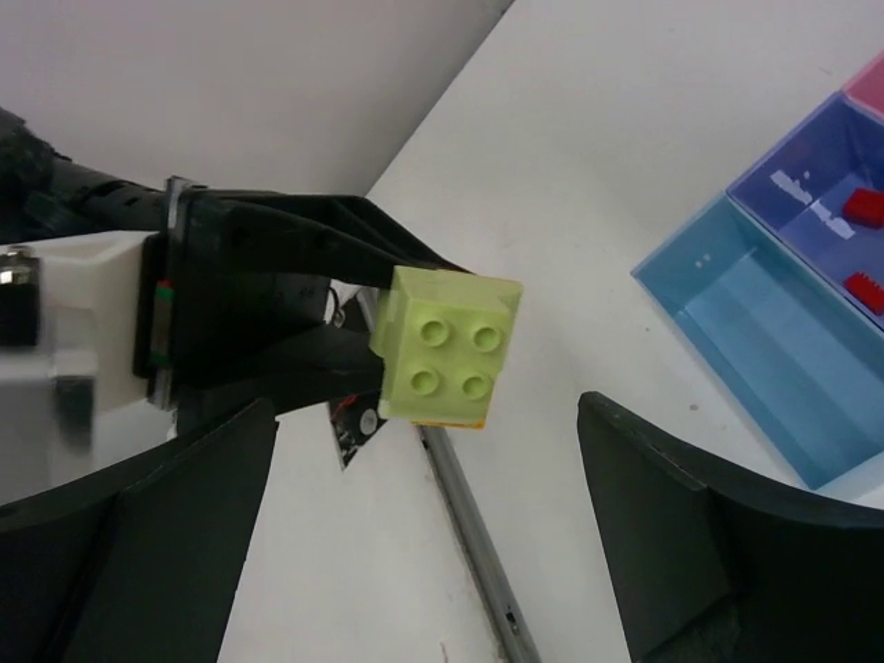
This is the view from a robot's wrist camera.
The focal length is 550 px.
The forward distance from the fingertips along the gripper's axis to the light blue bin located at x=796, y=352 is 129 mm.
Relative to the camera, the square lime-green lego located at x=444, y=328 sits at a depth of 160 mm.
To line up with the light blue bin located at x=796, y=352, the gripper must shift right.
